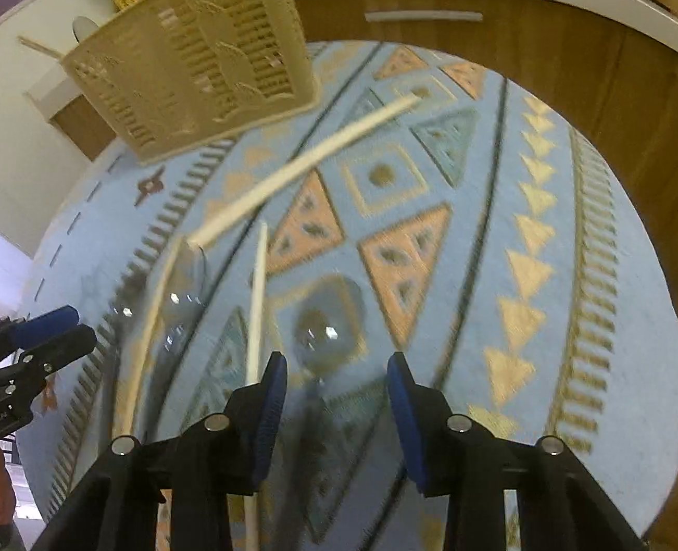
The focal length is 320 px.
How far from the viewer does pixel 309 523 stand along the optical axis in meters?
0.113

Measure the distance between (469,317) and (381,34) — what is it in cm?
36.8

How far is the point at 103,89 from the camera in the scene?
0.169 meters

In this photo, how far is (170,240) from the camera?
0.663 feet

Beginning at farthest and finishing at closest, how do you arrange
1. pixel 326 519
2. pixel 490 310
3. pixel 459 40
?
pixel 459 40 → pixel 490 310 → pixel 326 519

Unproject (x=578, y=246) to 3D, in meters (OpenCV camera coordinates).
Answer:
(0.137, -0.018, 0.145)

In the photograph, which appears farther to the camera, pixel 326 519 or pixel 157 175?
pixel 157 175

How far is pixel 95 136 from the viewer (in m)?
0.462

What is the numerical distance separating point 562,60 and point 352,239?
42.9 cm

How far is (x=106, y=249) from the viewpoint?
0.217 meters

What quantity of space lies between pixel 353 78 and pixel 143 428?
312 millimetres

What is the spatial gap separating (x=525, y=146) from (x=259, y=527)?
27.9cm

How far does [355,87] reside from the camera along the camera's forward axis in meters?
0.240

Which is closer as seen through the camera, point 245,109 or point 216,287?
point 216,287

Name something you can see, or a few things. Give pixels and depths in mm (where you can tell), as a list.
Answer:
- basket [196,52]: 166 mm
- clear spoon [328,323]
- pale chopstick [254,333]: 157 mm

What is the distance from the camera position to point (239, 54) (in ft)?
0.583

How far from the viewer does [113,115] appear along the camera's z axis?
0.645 feet

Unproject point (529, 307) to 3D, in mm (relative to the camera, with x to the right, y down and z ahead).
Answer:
(94, 15, 138)
